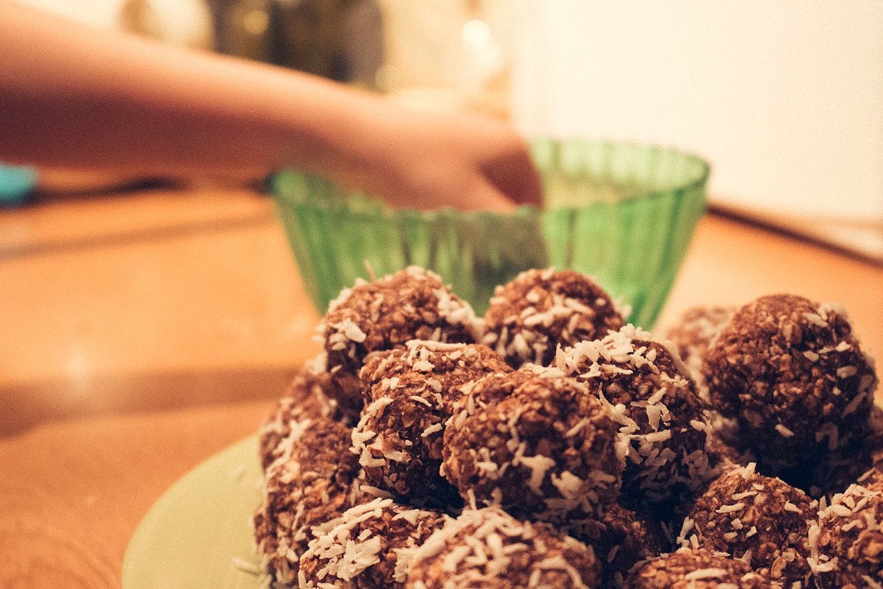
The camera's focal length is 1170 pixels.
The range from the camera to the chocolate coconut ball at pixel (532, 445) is 23.5 cm.
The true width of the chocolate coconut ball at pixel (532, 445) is 3.6 cm.
